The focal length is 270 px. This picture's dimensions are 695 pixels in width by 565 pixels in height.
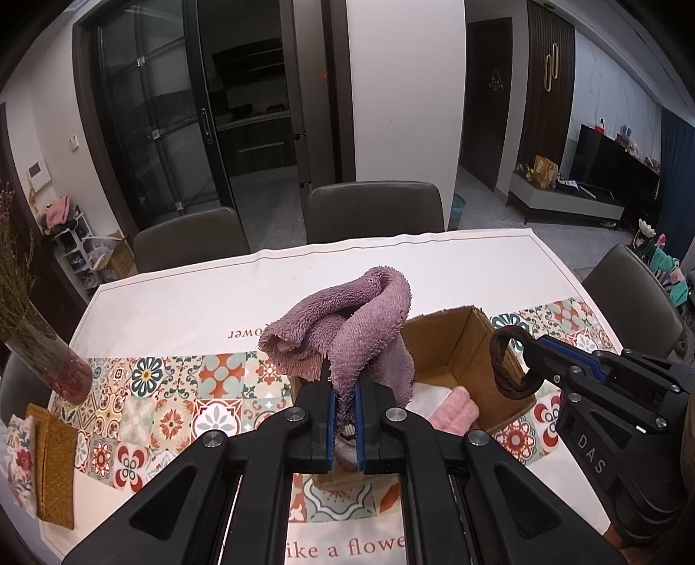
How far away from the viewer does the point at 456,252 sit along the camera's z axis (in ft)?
2.06

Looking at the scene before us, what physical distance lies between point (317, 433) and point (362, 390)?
24mm

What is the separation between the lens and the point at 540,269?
569 mm

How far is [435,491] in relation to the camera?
4.5 centimetres

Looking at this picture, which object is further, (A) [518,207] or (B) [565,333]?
(A) [518,207]

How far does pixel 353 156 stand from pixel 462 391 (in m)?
1.27

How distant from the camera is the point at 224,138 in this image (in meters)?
2.69

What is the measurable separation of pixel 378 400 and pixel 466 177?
350.2cm

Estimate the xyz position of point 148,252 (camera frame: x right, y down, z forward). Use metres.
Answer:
(-0.578, -0.129, 0.628)

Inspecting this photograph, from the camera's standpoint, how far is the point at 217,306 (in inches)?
21.25

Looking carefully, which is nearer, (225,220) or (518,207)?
(225,220)

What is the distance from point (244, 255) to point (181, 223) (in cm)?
21.0

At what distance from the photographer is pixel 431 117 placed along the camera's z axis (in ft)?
3.62

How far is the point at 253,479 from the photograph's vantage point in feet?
0.16

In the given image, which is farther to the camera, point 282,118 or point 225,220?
point 282,118

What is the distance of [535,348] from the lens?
0.13 metres

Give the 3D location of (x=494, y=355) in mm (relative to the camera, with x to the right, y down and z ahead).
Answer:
(96, 38, 148)

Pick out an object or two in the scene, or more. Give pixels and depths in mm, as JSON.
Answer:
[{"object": "purple towel", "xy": [347, 330], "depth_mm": 108}, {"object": "pink rolled cloth", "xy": [451, 411], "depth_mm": 293}]
